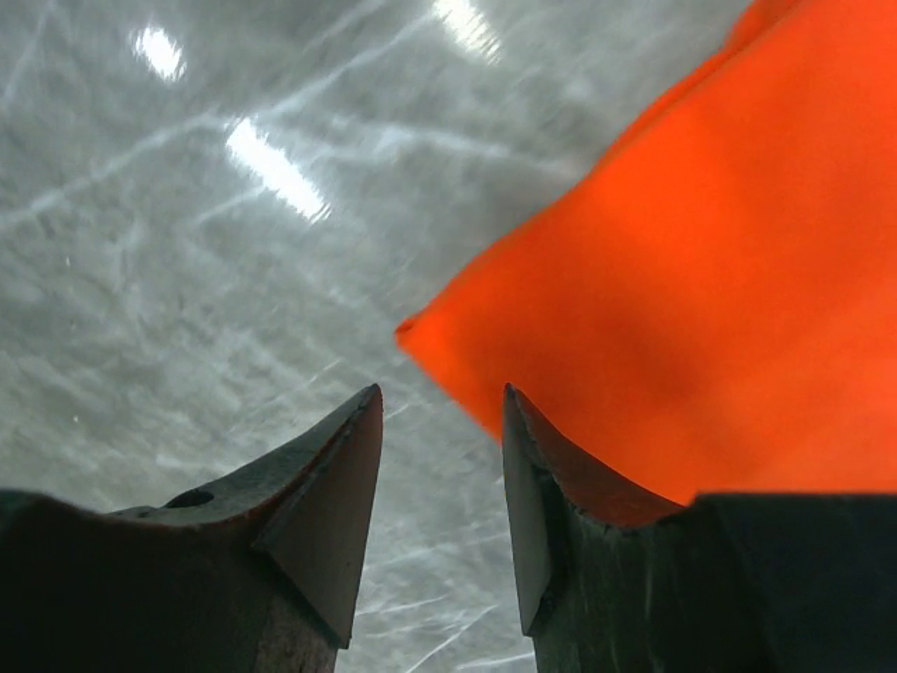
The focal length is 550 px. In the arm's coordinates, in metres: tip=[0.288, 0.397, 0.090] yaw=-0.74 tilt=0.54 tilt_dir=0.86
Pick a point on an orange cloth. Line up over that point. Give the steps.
Orange cloth: pixel (693, 311)
Going straight down, the gripper lands at: (449, 331)
Offset right in the picture: about 0.083 m
Offset up in the picture: about 0.012 m
Picture right, in the arm's axes = (cos(yaw), sin(yaw)) = (cos(-0.74), sin(-0.74)) = (0.738, -0.674)
Picture up, in the arm's axes = (-sin(yaw), cos(yaw)) = (0.674, 0.738)
Move = offset right * picture right + offset up * picture up = 0.083 * (0.738, -0.674) + 0.012 * (0.674, 0.738) = (0.069, -0.047) m
Target = tip + move = (0.288, 0.397) + (0.069, -0.047) = (0.357, 0.350) m
Length of the move = sqrt(0.069^2 + (-0.047)^2) = 0.083 m
Lined up before moving (within 0.02 m)? 0.083 >= 0.02, so no
